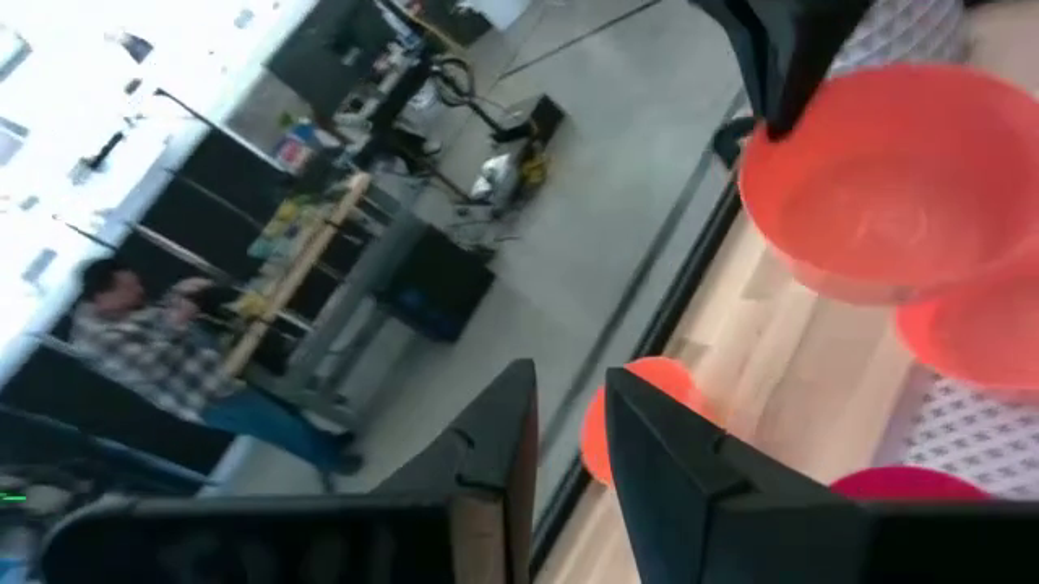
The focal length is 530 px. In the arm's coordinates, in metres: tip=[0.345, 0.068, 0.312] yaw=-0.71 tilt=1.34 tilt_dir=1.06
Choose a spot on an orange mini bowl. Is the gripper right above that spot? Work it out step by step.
Orange mini bowl: pixel (888, 193)
Going straight down, the gripper lands: below the picture
Error right in the picture ≈ 0.108 m
Error up in the picture ≈ 0.159 m
Picture right, in the arm's axes = (cos(yaw), sin(yaw)) = (cos(-0.71), sin(-0.71)) = (0.758, -0.652)
Picture up, in the arm's axes = (-sin(yaw), cos(yaw)) = (0.652, 0.758)
Move = error right × picture right + error up × picture up = 0.108 × (0.758, -0.652) + 0.159 × (0.652, 0.758) = (0.186, 0.050) m
Target = tip + move = (0.345, 0.068) + (0.186, 0.050) = (0.531, 0.118) m
Distance to move = √(0.186² + 0.050²) = 0.193 m
Lined up (within 0.02 m)? 0.193 ≥ 0.02, so no
